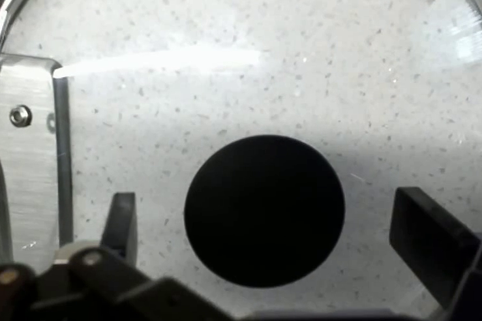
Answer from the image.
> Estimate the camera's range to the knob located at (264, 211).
16.8 centimetres
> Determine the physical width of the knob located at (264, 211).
5.7 centimetres
